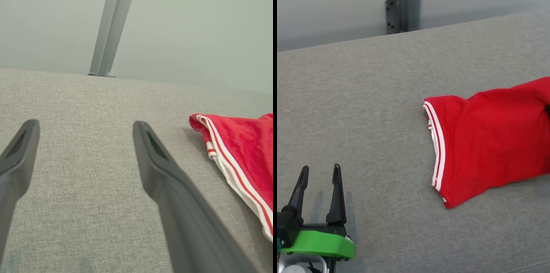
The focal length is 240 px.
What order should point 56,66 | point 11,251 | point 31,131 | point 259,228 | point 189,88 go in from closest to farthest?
point 31,131
point 11,251
point 259,228
point 189,88
point 56,66

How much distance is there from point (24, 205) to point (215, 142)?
0.22 meters

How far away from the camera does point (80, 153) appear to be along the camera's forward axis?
0.23 m

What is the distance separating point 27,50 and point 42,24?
81 mm

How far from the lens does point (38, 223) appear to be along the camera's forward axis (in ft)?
0.54

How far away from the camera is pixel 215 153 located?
286 mm

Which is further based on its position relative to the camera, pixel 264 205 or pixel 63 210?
pixel 264 205

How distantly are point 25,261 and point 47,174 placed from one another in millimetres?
71

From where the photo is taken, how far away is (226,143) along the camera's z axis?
297 mm

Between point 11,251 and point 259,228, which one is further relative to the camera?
point 259,228

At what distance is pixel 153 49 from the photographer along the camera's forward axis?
2.444 feet

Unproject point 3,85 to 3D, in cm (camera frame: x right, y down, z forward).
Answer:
(-17.9, -6.9, 28.3)

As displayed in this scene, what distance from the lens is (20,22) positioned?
20.78 inches

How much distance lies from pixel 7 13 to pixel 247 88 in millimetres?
906

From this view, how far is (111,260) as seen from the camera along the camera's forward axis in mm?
168

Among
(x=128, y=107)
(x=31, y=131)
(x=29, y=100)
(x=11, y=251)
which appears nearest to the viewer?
(x=31, y=131)

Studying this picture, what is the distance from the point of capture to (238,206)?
10.00 inches

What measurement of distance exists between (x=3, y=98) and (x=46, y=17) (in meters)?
0.40

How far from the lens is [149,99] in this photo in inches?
14.83

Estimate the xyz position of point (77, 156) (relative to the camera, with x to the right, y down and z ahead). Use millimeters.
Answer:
(-57, 20, 225)

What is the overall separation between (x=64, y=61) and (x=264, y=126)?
525 mm

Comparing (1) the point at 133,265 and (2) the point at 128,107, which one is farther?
(2) the point at 128,107

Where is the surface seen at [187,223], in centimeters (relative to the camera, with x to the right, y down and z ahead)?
(1.3, 2.3, 7.0)
